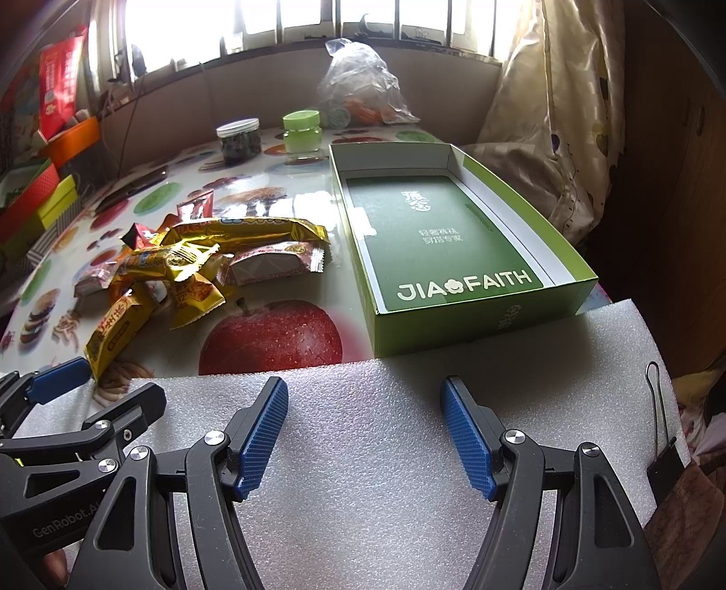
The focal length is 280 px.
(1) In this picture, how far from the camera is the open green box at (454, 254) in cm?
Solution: 19.4
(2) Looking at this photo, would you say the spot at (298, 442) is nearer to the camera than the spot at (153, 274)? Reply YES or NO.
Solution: YES.
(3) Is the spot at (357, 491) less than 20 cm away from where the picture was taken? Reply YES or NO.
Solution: YES.
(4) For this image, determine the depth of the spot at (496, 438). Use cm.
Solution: 7.1
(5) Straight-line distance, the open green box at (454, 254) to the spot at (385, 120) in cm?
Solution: 42.1
